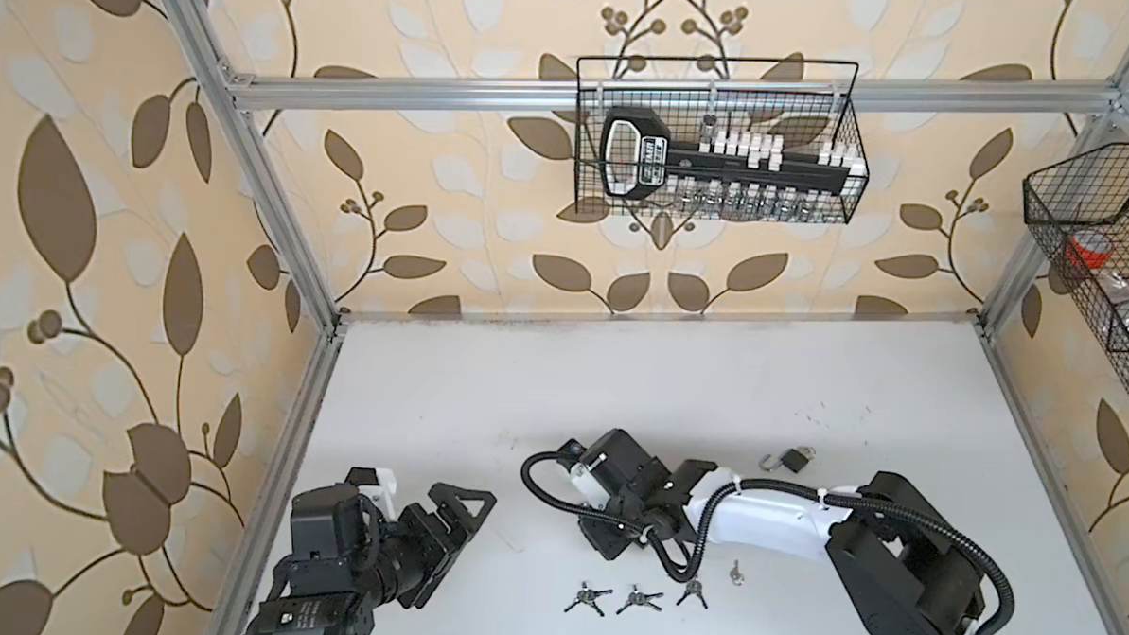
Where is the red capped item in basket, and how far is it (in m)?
(1087, 247), 0.891 m
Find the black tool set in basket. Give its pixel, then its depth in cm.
(641, 157), 85.8 cm
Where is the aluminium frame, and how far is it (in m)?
(245, 99), 0.937 m
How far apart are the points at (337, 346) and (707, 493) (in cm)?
80.0
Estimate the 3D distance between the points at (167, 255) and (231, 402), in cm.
23.1
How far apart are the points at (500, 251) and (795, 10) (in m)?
0.559
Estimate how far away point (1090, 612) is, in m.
0.906
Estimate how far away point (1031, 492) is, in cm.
101.6
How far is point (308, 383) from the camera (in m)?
1.208
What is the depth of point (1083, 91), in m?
0.925
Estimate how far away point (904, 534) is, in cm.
58.4
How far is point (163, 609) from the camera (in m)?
0.848
